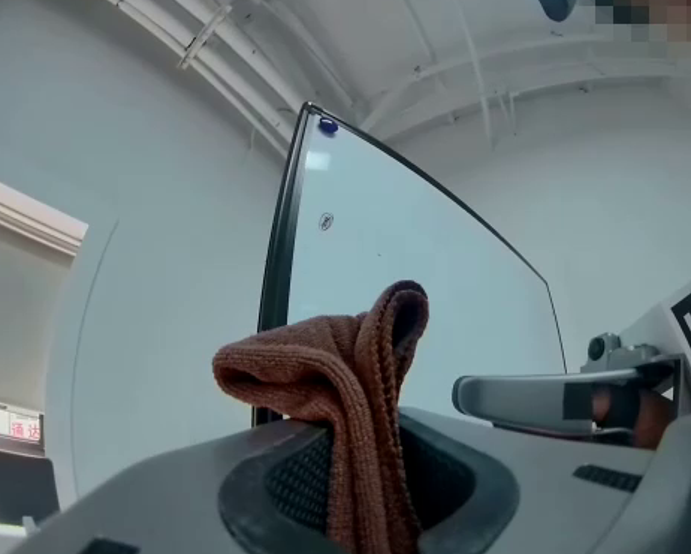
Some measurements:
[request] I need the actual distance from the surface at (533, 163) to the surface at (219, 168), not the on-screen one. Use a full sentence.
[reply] The surface at (533, 163) and the surface at (219, 168) sit about 2076 millimetres from each other.
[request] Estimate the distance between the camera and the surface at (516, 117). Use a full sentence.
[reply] Looking through the camera, the surface at (516, 117) is about 1457 millimetres away.
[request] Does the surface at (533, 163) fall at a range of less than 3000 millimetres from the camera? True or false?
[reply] True.
